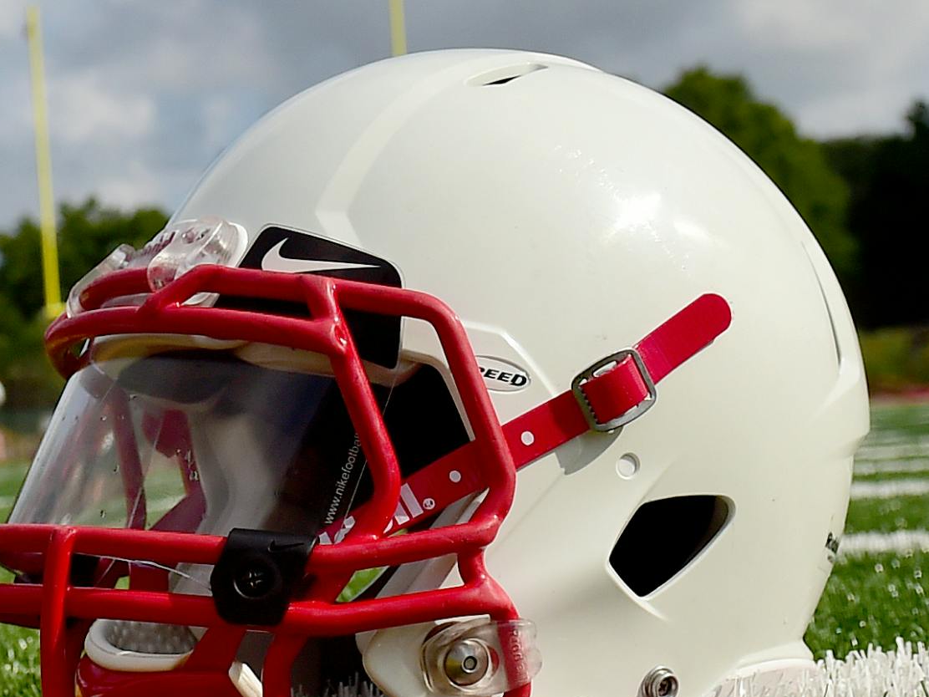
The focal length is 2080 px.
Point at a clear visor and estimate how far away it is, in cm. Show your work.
Location: (196, 446)
Opposite edges: (38, 455), (356, 440)
Size in pixels = √((356 - 38)² + (455 - 440)²) = 318 px
Real size ≈ 10.9 cm
Depth = focal length × real size / size in pixels = 2080 × 10.9 / 318 = 71.3 cm
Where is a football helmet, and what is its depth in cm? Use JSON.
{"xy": [429, 434], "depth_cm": 71.4}
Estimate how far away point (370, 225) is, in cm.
70.3
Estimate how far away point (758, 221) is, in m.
0.739
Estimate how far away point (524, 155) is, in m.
0.718
